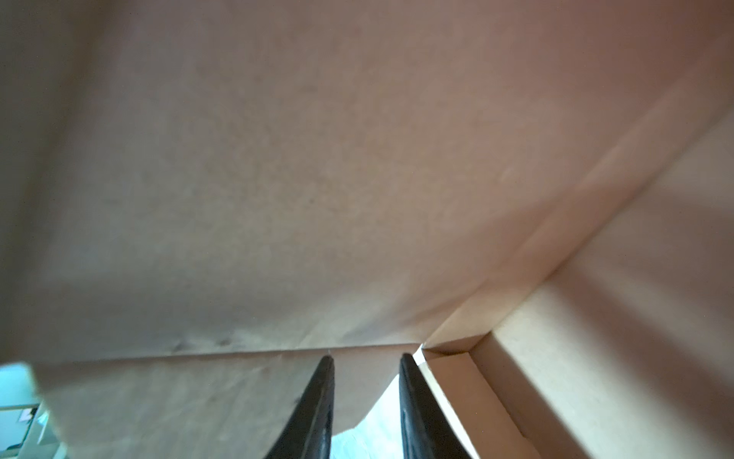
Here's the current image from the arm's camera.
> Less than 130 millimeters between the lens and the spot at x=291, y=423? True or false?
true
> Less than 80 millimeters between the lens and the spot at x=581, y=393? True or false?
false
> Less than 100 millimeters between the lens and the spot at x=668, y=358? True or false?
false
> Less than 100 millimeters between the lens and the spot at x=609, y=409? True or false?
false
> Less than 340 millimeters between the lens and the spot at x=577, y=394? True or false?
true
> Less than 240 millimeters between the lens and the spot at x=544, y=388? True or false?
true
